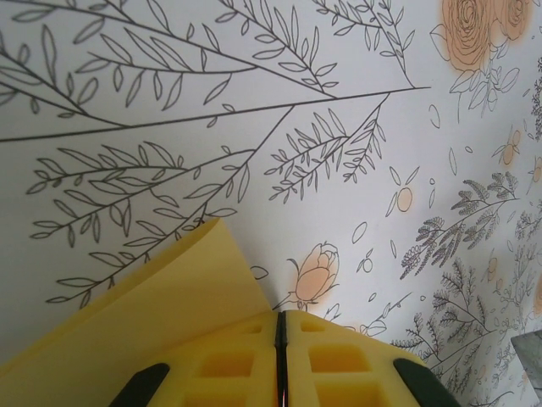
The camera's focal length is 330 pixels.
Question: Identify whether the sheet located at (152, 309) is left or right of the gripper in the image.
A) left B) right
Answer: A

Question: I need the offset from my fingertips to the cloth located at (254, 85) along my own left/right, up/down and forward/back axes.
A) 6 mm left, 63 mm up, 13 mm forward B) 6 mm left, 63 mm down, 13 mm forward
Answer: A

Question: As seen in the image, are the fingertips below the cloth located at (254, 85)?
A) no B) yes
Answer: B

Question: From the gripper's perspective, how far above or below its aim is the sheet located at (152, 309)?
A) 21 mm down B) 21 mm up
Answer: B

